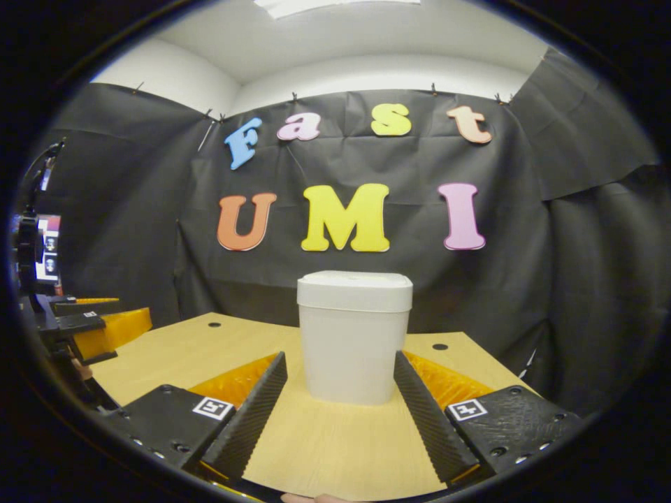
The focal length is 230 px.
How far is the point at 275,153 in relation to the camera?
39.18 inches

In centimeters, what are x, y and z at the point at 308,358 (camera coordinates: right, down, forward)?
(-5.4, 23.2, 38.1)

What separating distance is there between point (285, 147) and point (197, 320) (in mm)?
1021

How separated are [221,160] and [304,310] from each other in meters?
1.129

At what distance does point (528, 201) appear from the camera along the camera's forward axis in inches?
25.74

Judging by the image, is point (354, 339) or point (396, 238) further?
point (396, 238)

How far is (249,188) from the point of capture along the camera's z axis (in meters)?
0.998

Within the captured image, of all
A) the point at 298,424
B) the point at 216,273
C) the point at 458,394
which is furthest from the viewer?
the point at 216,273

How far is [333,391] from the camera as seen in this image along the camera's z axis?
1.215ft

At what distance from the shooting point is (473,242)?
723 millimetres

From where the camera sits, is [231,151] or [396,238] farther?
[231,151]

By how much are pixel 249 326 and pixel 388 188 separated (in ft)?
2.853

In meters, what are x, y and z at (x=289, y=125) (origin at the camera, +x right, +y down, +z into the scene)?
(-0.255, -0.769, 1.000)

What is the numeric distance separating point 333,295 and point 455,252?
607 mm

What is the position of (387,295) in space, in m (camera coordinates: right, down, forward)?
(0.082, 0.078, 0.341)

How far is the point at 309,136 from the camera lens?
0.973m

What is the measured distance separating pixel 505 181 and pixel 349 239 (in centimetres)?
74.2

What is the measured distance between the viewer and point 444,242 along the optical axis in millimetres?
768

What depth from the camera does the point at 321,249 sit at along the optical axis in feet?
2.961

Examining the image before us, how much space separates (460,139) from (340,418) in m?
1.184

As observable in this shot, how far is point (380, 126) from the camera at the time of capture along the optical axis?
89.7 cm

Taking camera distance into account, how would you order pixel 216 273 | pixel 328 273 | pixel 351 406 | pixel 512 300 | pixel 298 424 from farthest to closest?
pixel 216 273, pixel 512 300, pixel 328 273, pixel 351 406, pixel 298 424

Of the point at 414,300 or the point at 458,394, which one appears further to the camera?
the point at 414,300
